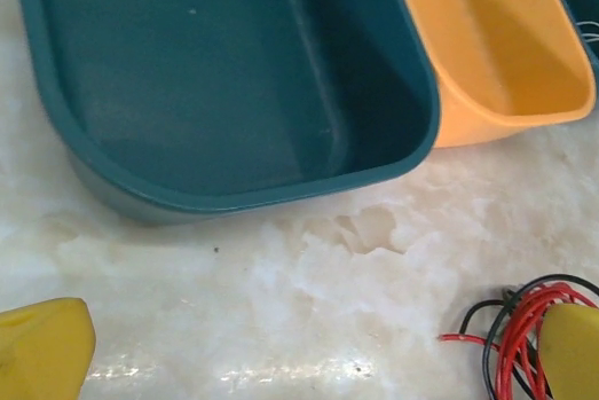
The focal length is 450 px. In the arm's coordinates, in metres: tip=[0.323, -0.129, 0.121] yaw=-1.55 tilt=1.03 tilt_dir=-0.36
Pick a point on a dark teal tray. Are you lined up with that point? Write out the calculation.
Dark teal tray: pixel (230, 61)
Where the gripper would land if it went straight down: (173, 351)
Error right in the picture ≈ 0.008 m
Error up in the picture ≈ 0.140 m
Picture right, in the arm's axes = (cos(yaw), sin(yaw)) = (cos(-1.55), sin(-1.55)) = (0.021, -1.000)
Picture up, in the arm's axes = (-sin(yaw), cos(yaw)) = (1.000, 0.021)
Move = error right × picture right + error up × picture up = 0.008 × (0.021, -1.000) + 0.140 × (1.000, 0.021) = (0.140, -0.005) m
Goal = tip + move = (0.323, -0.129) + (0.140, -0.005) = (0.463, -0.134) m
Length of the move = √(0.140² + (-0.005)²) = 0.140 m
Lined up (within 0.02 m)? 0.140 ≥ 0.02, so no
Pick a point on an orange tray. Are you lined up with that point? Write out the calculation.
Orange tray: pixel (507, 55)
Where the gripper would land if it went straight down: (173, 351)
Error right in the picture ≈ 0.217 m
Error up in the picture ≈ 0.217 m
Picture right, in the arm's axes = (cos(yaw), sin(yaw)) = (cos(-1.55), sin(-1.55)) = (0.021, -1.000)
Picture up, in the arm's axes = (-sin(yaw), cos(yaw)) = (1.000, 0.021)
Move = error right × picture right + error up × picture up = 0.217 × (0.021, -1.000) + 0.217 × (1.000, 0.021) = (0.222, -0.212) m
Goal = tip + move = (0.323, -0.129) + (0.222, -0.212) = (0.545, -0.341) m
Length of the move = √(0.222² + (-0.212)²) = 0.307 m
Lined up (within 0.02 m)? 0.307 ≥ 0.02, so no
